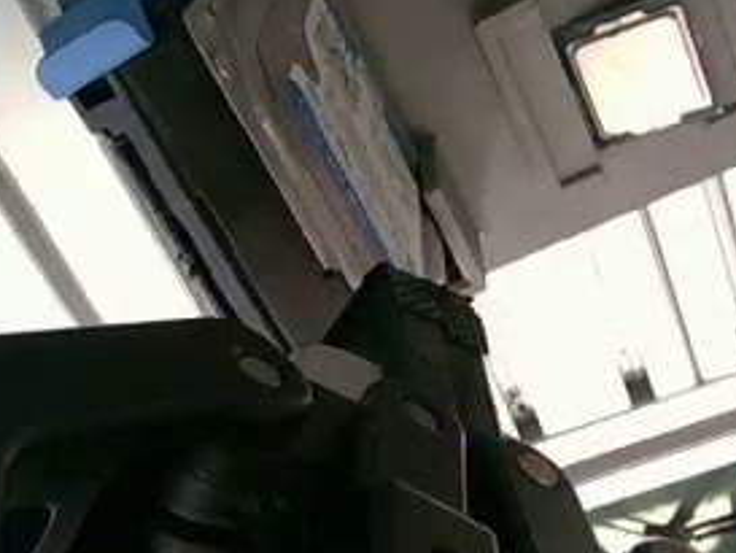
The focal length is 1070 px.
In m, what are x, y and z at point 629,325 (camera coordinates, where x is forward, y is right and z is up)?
(0.357, 0.086, -0.017)

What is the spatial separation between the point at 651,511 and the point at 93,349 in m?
1.414

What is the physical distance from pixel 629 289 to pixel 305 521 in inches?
10.14

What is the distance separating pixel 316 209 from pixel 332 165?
0.025 metres

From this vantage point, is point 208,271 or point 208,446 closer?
point 208,446

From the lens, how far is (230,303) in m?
0.178

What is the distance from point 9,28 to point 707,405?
0.254 meters

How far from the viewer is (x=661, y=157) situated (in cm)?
31.9

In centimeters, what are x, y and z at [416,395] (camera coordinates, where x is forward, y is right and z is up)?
(12.4, 0.6, -1.4)

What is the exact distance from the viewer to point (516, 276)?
348 mm

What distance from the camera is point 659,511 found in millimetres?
1420

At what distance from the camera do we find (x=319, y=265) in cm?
17.5

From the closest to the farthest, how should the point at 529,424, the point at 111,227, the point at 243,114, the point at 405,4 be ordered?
the point at 243,114 < the point at 405,4 < the point at 111,227 < the point at 529,424

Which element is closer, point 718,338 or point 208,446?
point 208,446

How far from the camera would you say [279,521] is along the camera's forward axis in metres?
0.108

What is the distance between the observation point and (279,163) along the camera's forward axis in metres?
0.169

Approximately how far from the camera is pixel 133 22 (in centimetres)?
14.8

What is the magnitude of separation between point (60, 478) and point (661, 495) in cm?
140.7

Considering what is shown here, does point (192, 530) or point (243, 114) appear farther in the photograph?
point (243, 114)

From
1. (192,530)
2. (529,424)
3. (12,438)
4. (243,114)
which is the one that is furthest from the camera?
(529,424)

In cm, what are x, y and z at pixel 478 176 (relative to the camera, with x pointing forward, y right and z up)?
(32.1, 3.2, 2.9)

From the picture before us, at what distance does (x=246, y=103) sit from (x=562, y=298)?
20.6 centimetres

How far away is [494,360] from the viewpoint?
363mm
